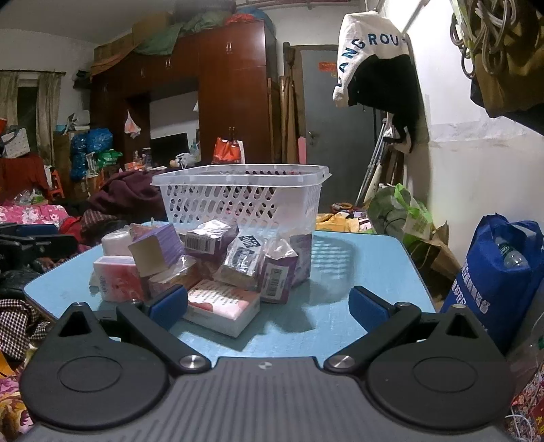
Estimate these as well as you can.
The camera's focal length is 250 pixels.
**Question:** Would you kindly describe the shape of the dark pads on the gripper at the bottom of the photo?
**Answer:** They are round, like discs.

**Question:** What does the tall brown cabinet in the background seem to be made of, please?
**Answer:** Dark brown wood

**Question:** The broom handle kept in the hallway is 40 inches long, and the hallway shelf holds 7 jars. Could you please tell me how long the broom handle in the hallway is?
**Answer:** The broom handle in the hallway is 40 inches long.

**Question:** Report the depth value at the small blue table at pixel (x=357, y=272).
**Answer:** ~0.33 metres

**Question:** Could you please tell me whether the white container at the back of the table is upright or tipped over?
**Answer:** Upright

